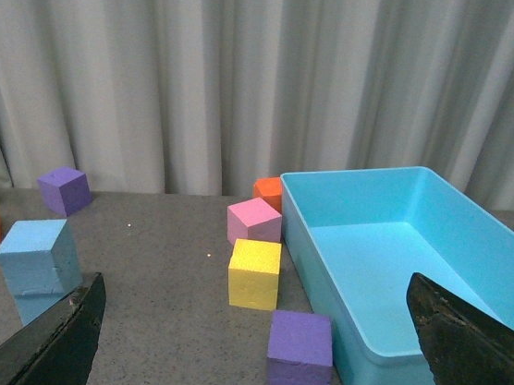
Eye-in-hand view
What two moves in the plane perpendicular to the gripper's axis would put the TCP in line with the turquoise bin at (358, 362)?
Answer: I'd say 11.2 cm right and 21.0 cm down.
Robot self-check: advance 5 cm in gripper direction; still short of the turquoise bin at (358, 362)?
Answer: Yep
